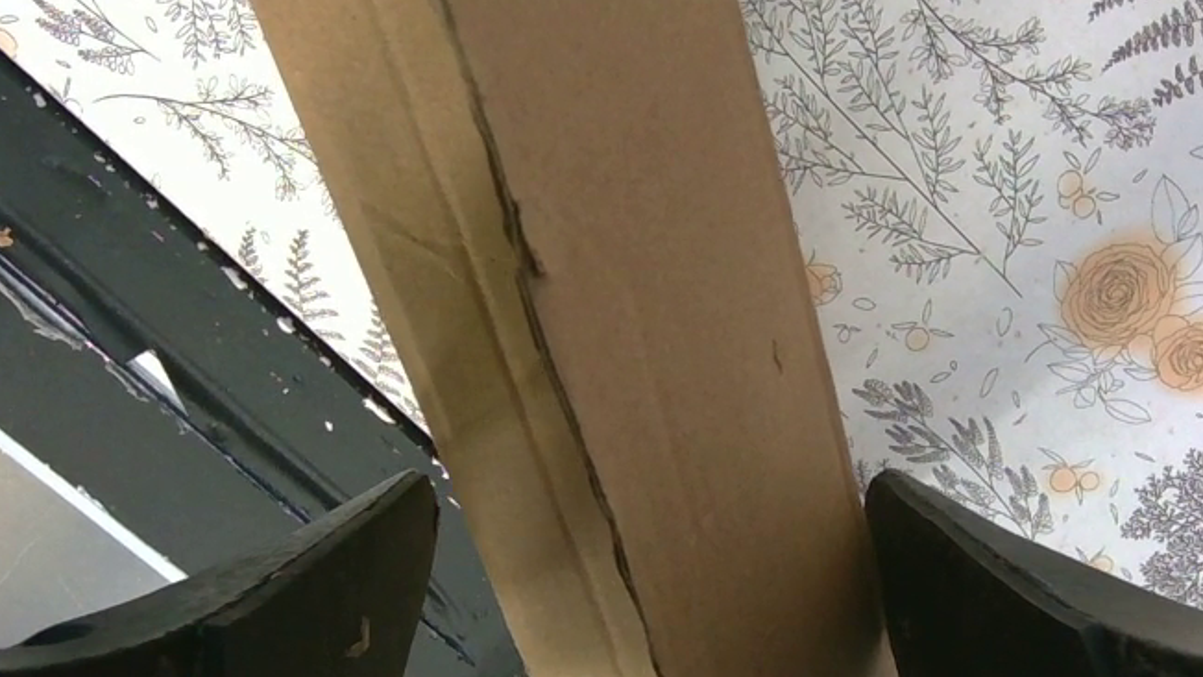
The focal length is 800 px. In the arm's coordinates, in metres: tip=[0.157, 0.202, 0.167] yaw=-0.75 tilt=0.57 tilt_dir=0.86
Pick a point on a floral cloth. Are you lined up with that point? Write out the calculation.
Floral cloth: pixel (1098, 128)
Spot straight below the gripper: (663, 300)
Offset right in the picture: about 0.156 m
Offset up in the picture: about 0.062 m
Picture right, in the arm's axes = (cos(yaw), sin(yaw)) = (cos(-0.75), sin(-0.75)) = (0.732, -0.682)
Picture up, in the arm's axes = (-sin(yaw), cos(yaw)) = (0.682, 0.732)
Move = offset right * picture right + offset up * picture up = 0.156 * (0.732, -0.682) + 0.062 * (0.682, 0.732) = (0.156, -0.061) m
Target = tip + move = (0.157, 0.202) + (0.156, -0.061) = (0.313, 0.141) m
Length of the move = sqrt(0.156^2 + (-0.061)^2) = 0.168 m
Lined up (within 0.02 m)? 0.168 >= 0.02, so no
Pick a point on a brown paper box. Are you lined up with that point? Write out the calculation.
Brown paper box: pixel (560, 363)
Spot straight below the gripper: (663, 300)
Offset right in the picture: about -0.008 m
Offset up in the picture: about 0.038 m, ignoring height (the point only appears below the landing spot because of the viewpoint)
Picture right, in the arm's axes = (cos(yaw), sin(yaw)) = (cos(-0.75), sin(-0.75)) = (0.732, -0.682)
Picture up, in the arm's axes = (-sin(yaw), cos(yaw)) = (0.682, 0.732)
Move = offset right * picture right + offset up * picture up = -0.008 * (0.732, -0.682) + 0.038 * (0.682, 0.732) = (0.020, 0.033) m
Target = tip + move = (0.157, 0.202) + (0.020, 0.033) = (0.177, 0.235) m
Length of the move = sqrt(0.020^2 + 0.033^2) = 0.039 m
Lined up (within 0.02 m)? 0.039 >= 0.02, so no
